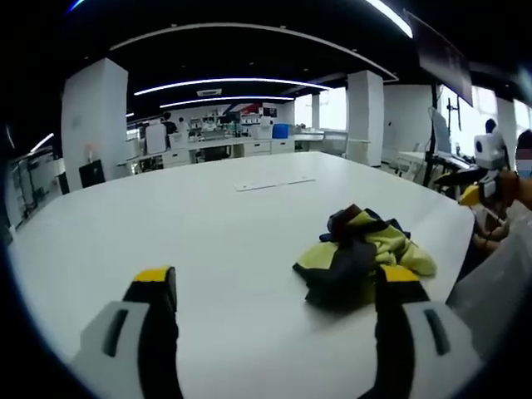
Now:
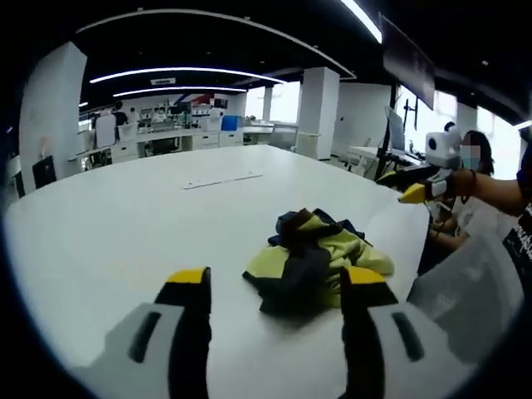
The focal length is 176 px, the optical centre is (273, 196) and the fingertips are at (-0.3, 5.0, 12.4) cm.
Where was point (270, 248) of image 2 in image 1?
[321, 244]
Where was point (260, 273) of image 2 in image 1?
[310, 265]
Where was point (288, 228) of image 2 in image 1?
[338, 223]
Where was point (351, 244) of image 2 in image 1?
[396, 241]
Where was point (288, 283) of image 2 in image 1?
[333, 275]
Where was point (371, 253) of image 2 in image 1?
[415, 251]
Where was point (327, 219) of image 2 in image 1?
[376, 217]
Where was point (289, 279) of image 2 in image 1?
[336, 271]
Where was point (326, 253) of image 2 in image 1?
[372, 247]
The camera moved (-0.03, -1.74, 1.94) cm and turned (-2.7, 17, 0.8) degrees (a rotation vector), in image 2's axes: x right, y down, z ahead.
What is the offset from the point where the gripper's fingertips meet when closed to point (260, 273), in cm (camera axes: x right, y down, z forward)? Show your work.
Same point in image 1: (310, 265)
Lens distortion: small
With the camera's turn undone = (310, 265) rotated by (2.7, -17, -0.8) degrees = (258, 254)
Parallax in y = 254 - 273 = -19 px
Pixels from centre = 254 - 196 = 58 px
Depth = (focal length × move down - pixels from centre × move ahead) / parallax = (176 × (-1.74) - 58 × 1.94) / (-19) = (-306.24 - 112.52) / (-19) = -418.76 / (-19) = 22.0 cm
Right of the camera ≈ -1.8 cm
Down from the camera ≈ 10.5 cm
From the fingertips = (right, down, depth) - fingertips = (-1.8, 10.5, 22.0) - (-0.3, 5.0, 12.4) = (-1.5, 5.5, 9.6) cm
If I closed now, would that point be between the fingertips? no
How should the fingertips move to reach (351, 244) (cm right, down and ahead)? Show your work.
Same point in image 1: (396, 241)
Lens distortion: too large to triangulate
Depth ≈ 22.6 cm
Right of the camera ≈ 11.0 cm
Down from the camera ≈ 6.9 cm
From the fingertips = (right, down, depth) - fingertips = (11.0, 6.9, 22.6) - (-0.3, 5.0, 12.4) = (11.3, 1.9, 10.2) cm
If I closed now, would that point be between the fingertips? no
